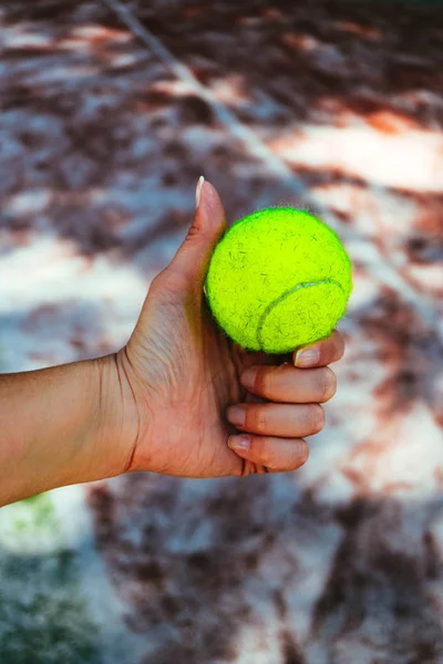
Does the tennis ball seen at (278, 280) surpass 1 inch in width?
Yep.
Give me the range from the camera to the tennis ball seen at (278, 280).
Roughly 20.9 inches.
